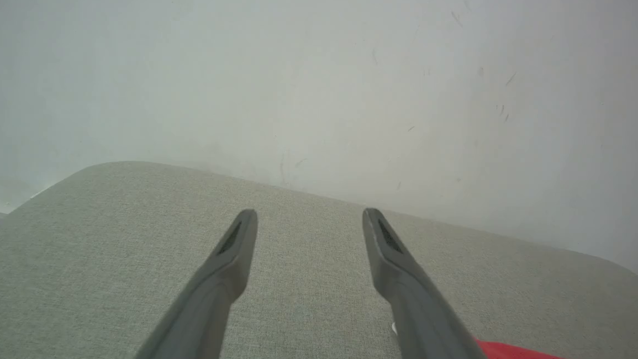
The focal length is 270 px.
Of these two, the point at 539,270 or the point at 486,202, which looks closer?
the point at 539,270

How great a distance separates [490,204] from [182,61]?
0.728m

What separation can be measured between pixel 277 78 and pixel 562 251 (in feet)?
1.984

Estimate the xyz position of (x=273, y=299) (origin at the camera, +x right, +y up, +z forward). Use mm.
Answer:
(-41, -107, 244)

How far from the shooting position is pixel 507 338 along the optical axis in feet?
0.860

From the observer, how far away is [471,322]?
0.269m

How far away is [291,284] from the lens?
26.2 cm

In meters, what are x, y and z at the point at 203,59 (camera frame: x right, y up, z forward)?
(-0.207, 0.214, 0.479)

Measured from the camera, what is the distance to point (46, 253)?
240mm

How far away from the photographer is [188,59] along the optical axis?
0.479m

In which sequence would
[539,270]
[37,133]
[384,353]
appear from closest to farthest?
1. [384,353]
2. [539,270]
3. [37,133]

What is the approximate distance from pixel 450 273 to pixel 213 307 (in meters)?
0.337

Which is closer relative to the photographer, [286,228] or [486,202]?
[286,228]

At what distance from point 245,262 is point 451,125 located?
565mm

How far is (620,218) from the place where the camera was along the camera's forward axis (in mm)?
677

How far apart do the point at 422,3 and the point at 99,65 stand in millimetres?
579

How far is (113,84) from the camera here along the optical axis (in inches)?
19.58

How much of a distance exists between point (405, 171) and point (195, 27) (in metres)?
0.487

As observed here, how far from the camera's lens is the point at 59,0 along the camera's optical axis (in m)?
0.424

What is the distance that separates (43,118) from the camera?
529mm

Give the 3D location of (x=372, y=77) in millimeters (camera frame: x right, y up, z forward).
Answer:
(97, 189, 499)

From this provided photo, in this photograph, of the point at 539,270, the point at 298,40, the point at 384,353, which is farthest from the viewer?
the point at 298,40

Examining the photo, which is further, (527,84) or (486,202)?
(486,202)
